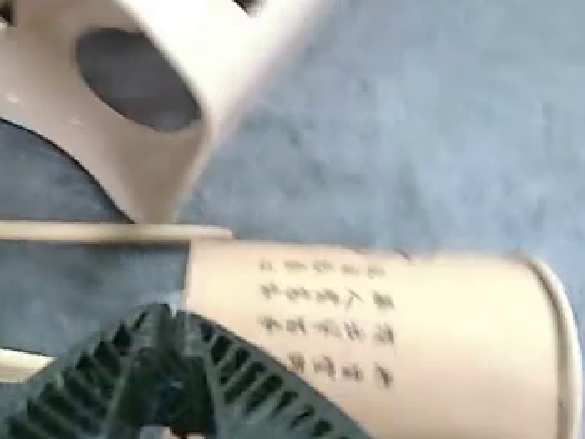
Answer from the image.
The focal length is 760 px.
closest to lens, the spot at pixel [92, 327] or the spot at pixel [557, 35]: spot at pixel [92, 327]
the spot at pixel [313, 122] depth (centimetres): 26.7
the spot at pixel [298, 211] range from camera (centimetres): 24.8
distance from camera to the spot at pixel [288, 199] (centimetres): 24.9
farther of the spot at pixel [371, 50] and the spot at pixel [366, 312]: spot at pixel [371, 50]
